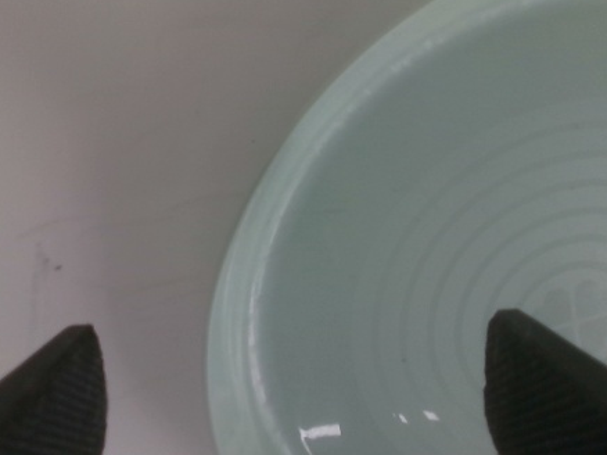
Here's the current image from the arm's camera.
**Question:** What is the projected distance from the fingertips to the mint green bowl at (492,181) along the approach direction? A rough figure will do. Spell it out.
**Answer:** Twenty-nine millimetres.

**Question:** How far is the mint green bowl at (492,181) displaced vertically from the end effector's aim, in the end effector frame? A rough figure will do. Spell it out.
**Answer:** Twenty-six millimetres up.

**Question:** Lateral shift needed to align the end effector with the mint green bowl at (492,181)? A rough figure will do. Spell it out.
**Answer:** Forty-two millimetres right.

